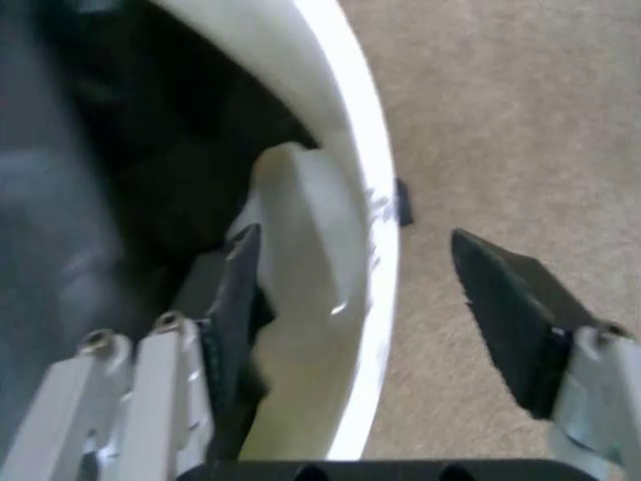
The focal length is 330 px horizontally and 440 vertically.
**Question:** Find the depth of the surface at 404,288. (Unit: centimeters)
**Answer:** approximately 37.0 cm

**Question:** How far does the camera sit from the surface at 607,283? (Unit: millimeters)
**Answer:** approximately 323 mm

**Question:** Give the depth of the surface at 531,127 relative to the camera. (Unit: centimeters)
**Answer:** approximately 34.9 cm

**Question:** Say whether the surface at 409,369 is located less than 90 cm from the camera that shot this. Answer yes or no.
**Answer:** yes

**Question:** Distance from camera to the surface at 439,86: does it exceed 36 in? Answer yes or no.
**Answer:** no

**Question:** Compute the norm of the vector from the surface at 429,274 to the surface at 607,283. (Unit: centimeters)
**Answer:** approximately 17.2 cm

